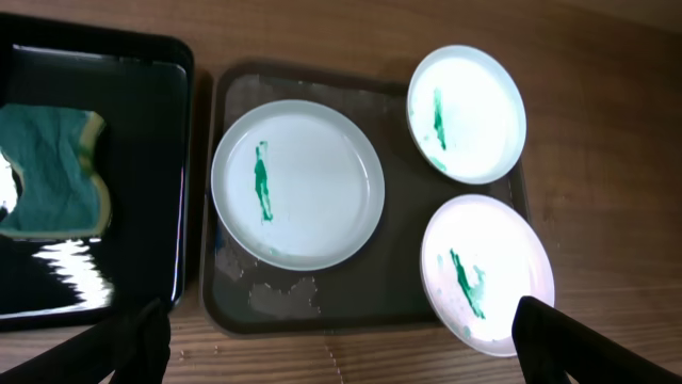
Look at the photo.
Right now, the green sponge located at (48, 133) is 331 mm from the gripper tips.
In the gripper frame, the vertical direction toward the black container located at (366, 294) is down.
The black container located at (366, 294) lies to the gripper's right.
